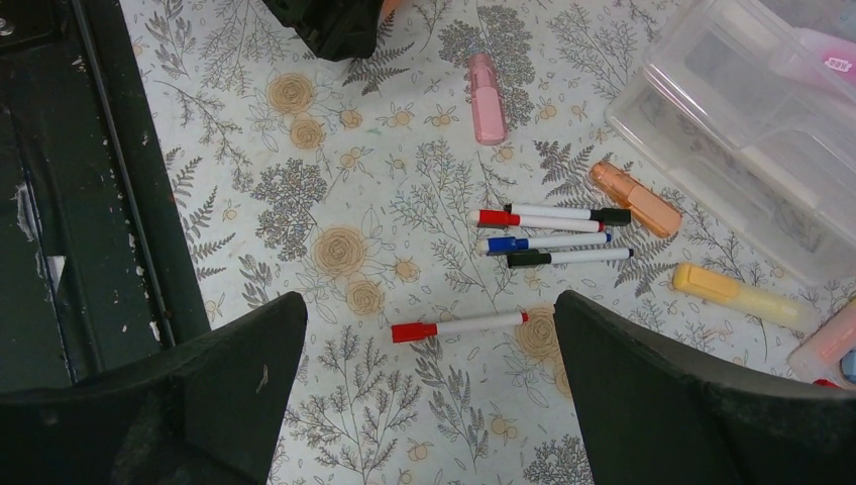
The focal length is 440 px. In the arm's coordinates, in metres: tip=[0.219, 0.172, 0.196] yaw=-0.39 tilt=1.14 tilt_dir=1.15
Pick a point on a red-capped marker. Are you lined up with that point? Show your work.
Red-capped marker: pixel (408, 332)
Going straight down, the gripper lands at: (415, 336)
Gap right in the image ≈ -0.005 m
Gap up in the image ≈ 0.003 m
Image right, in the arm's axes = (cos(yaw), sin(yaw)) = (cos(-0.39), sin(-0.39)) = (0.925, -0.380)
Image up, in the arm's axes = (-sin(yaw), cos(yaw)) = (0.380, 0.925)
Move = gap right × image right + gap up × image up = -0.005 × (0.925, -0.380) + 0.003 × (0.380, 0.925) = (-0.003, 0.005) m
Goal = tip + move = (0.219, 0.172) + (-0.003, 0.005) = (0.216, 0.177) m
Distance to move = √((-0.003)² + 0.005²) = 0.006 m
Lined up (within 0.02 m)? 0.006 < 0.02, so yes
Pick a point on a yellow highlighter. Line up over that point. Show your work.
Yellow highlighter: pixel (697, 280)
Going straight down, the gripper lands at: (415, 336)
Gap right in the image ≈ 0.224 m
Gap up in the image ≈ 0.044 m
Image right, in the arm's axes = (cos(yaw), sin(yaw)) = (cos(-0.39), sin(-0.39)) = (0.925, -0.380)
Image up, in the arm's axes = (-sin(yaw), cos(yaw)) = (0.380, 0.925)
Move = gap right × image right + gap up × image up = 0.224 × (0.925, -0.380) + 0.044 × (0.380, 0.925) = (0.224, -0.044) m
Goal = tip + move = (0.219, 0.172) + (0.224, -0.044) = (0.443, 0.128) m
Distance to move = √(0.224² + (-0.044)²) = 0.228 m
Lined up to begin with (within 0.02 m)? 0.228 ≥ 0.02, so no
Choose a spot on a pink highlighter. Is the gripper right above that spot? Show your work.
Pink highlighter: pixel (489, 115)
Going straight down, the gripper lands at: (415, 336)
Gap right in the image ≈ 0.061 m
Gap up in the image ≈ 0.184 m
Image right, in the arm's axes = (cos(yaw), sin(yaw)) = (cos(-0.39), sin(-0.39)) = (0.925, -0.380)
Image up, in the arm's axes = (-sin(yaw), cos(yaw)) = (0.380, 0.925)
Move = gap right × image right + gap up × image up = 0.061 × (0.925, -0.380) + 0.184 × (0.380, 0.925) = (0.126, 0.147) m
Goal = tip + move = (0.219, 0.172) + (0.126, 0.147) = (0.345, 0.319) m
Distance to move = √(0.126² + 0.147²) = 0.194 m
Lined up (within 0.02 m)? 0.194 ≥ 0.02, so no
